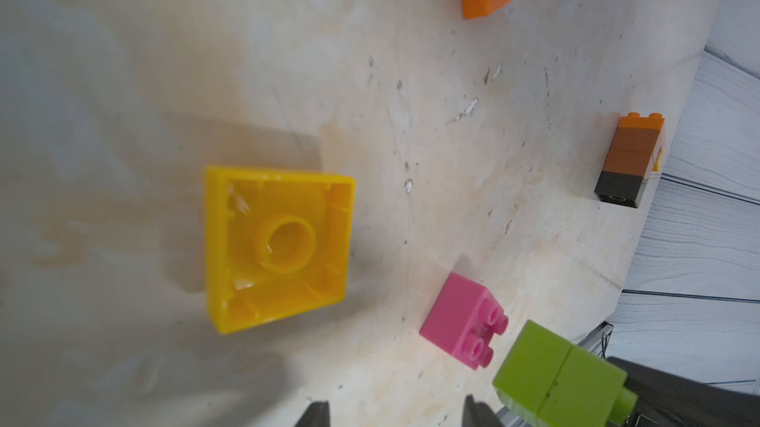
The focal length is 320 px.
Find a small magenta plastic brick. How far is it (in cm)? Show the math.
Location: (465, 317)
Endpoints: (450, 354), (485, 287)
Size in the image = sqrt((485 - 450)^2 + (354 - 287)^2) = 76 px
Physical size ≈ 3.1 cm
Depth = focal length * physical size / size in the image = 320 * 3.1 / 76 = 13.1 cm
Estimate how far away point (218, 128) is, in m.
0.067
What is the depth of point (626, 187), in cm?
27.4
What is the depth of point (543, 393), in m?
0.121
